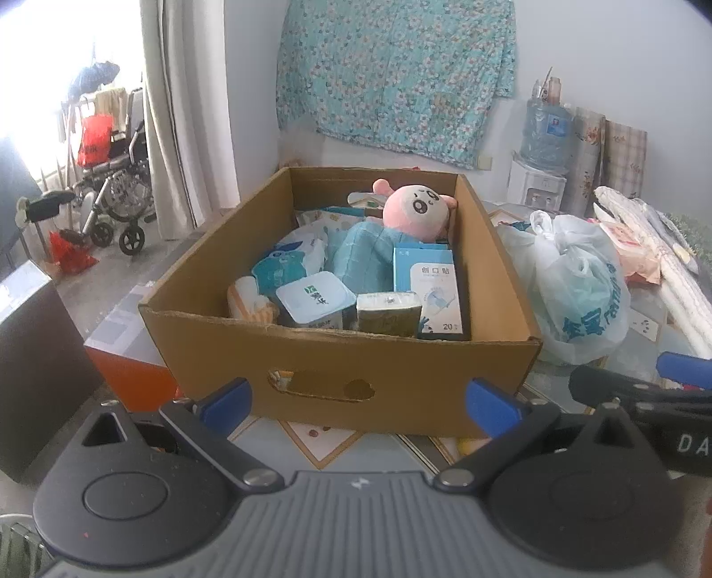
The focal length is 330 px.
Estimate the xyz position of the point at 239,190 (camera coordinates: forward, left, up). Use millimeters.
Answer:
(1511, 600, 564)

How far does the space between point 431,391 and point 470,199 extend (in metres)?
0.281

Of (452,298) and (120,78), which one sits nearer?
(452,298)

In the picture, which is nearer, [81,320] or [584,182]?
[81,320]

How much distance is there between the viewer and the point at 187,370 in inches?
9.81

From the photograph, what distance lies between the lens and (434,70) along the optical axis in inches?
58.36

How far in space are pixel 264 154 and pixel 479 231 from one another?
170.5cm

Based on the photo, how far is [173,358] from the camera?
0.243 meters

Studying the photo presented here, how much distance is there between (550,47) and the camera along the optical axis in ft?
3.939

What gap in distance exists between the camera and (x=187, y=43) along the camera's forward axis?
1.044m

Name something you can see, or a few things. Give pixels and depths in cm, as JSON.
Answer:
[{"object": "pink-headed plush doll", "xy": [416, 207], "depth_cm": 41.1}, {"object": "plaster box", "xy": [430, 285], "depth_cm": 35.8}, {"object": "wheelchair", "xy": [116, 191], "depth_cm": 127.9}, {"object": "orange-and-white box", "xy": [125, 351], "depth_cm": 39.3}, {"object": "white tub", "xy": [312, 298], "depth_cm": 30.8}, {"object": "open cardboard box", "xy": [338, 360], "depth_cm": 21.2}]

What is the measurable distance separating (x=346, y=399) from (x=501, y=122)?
6.351 ft

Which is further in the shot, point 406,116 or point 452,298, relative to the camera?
point 406,116

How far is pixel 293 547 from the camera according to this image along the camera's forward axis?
4.2 centimetres

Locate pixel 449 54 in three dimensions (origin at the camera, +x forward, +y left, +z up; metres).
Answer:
(1.411, -0.495, 1.377)

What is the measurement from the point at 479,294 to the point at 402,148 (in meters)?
1.732

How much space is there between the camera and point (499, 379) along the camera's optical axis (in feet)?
0.681

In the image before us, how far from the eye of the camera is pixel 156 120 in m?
1.167
